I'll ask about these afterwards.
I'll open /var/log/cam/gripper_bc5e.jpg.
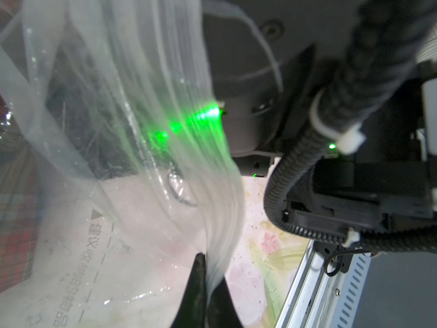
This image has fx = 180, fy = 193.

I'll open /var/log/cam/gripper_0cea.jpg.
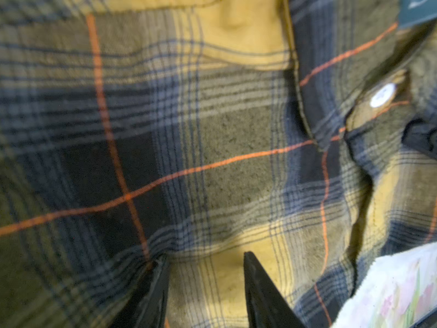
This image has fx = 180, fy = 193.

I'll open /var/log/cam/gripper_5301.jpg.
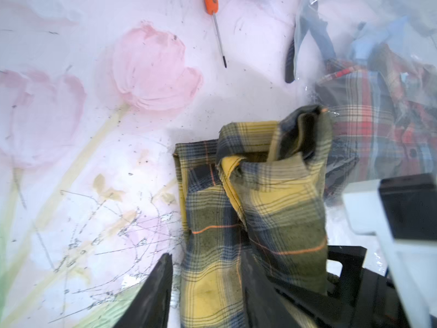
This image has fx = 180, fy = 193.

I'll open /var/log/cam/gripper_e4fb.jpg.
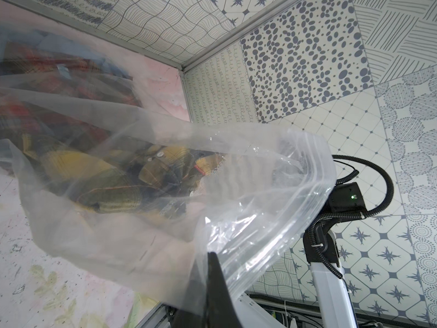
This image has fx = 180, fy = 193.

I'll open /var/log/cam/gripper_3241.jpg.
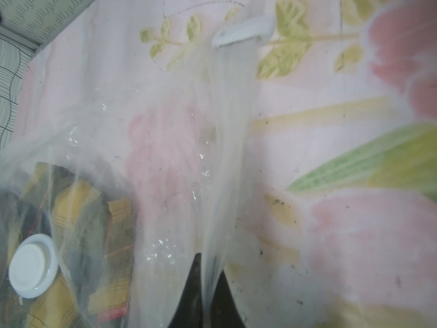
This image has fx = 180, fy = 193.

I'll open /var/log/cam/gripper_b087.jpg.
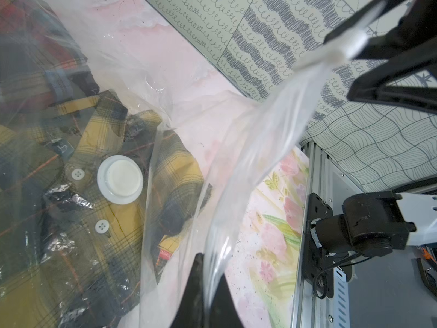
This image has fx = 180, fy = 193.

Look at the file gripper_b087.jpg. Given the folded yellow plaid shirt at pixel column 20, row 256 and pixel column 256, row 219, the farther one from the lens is pixel column 256, row 219.
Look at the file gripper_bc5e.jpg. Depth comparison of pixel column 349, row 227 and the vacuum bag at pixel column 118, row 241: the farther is the vacuum bag at pixel column 118, row 241.
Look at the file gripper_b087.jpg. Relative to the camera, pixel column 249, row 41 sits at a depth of 522 millimeters.
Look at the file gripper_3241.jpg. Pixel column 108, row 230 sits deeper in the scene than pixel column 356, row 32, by 46 millimeters.
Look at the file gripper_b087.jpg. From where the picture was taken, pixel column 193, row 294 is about 69 millimeters away.
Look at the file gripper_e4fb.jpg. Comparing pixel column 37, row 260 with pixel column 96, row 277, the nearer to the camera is pixel column 37, row 260.
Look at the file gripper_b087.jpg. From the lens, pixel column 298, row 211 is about 428 millimeters away.
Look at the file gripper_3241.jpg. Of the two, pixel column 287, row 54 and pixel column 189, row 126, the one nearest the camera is pixel column 287, row 54.
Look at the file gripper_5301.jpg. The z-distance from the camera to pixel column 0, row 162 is 168 millimeters.
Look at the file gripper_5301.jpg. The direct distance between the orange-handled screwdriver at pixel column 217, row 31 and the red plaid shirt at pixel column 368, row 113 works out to 253 millimeters.
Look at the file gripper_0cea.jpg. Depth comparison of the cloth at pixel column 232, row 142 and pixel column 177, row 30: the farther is the cloth at pixel column 232, row 142.
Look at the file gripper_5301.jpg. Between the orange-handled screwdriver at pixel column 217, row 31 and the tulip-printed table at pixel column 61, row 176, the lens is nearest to the tulip-printed table.
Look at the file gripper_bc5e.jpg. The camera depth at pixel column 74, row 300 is 193 millimeters.
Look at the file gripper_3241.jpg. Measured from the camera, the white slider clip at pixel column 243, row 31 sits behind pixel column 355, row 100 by 36 millimeters.
